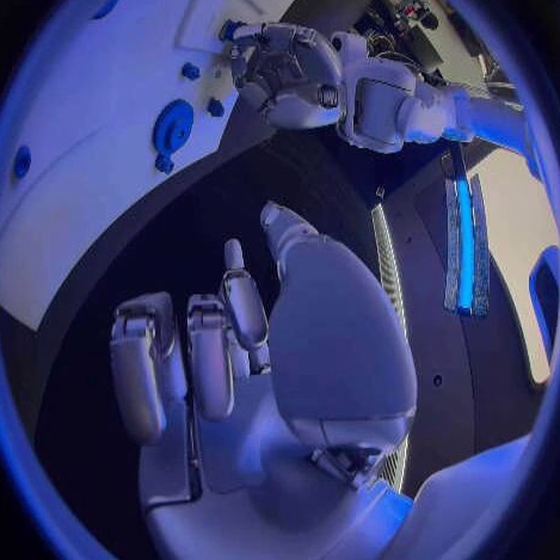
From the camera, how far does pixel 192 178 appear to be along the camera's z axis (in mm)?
297

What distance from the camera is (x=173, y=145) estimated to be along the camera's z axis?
14.2 cm

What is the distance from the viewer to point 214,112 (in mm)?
175

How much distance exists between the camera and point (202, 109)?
6.46 inches

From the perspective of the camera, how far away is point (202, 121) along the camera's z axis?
0.184 m

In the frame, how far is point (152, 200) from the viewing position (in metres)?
0.204
